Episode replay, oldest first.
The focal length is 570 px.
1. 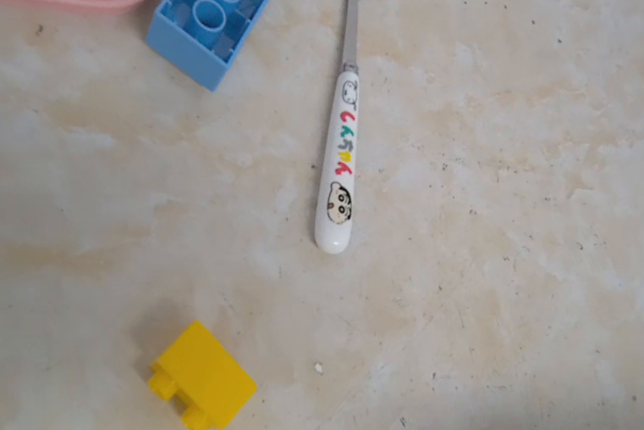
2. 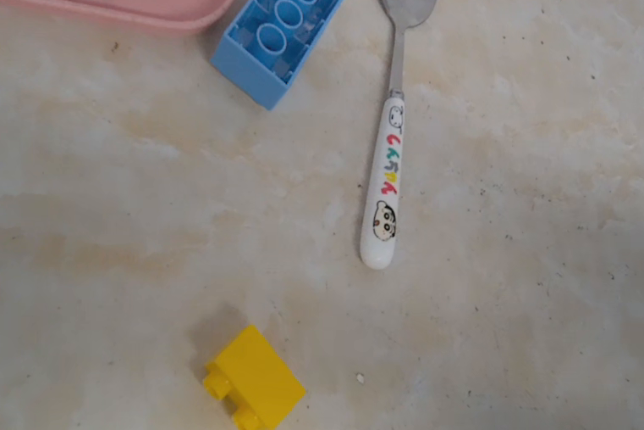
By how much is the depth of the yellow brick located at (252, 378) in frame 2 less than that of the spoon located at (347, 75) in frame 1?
62 millimeters
